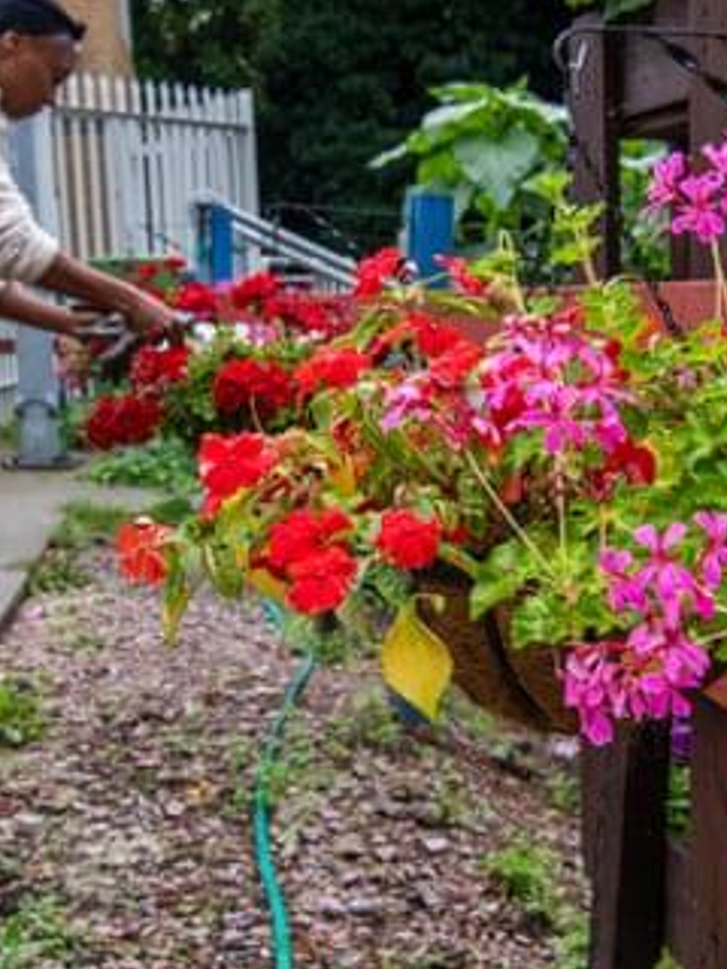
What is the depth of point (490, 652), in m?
1.558
